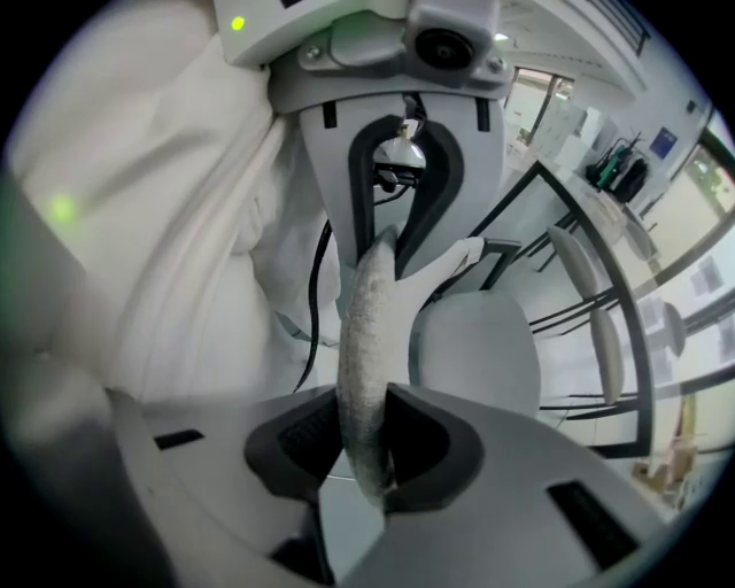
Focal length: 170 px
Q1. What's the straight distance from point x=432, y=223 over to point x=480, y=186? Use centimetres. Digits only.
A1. 2.7

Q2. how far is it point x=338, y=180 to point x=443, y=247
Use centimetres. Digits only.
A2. 6.2

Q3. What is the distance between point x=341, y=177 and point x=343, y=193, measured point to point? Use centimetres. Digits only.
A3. 0.8

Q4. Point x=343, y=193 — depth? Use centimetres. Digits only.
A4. 7.4

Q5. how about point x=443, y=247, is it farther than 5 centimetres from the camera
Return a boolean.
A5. true

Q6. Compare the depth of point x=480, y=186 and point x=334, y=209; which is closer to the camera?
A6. point x=480, y=186

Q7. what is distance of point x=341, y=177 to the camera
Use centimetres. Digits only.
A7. 6.8

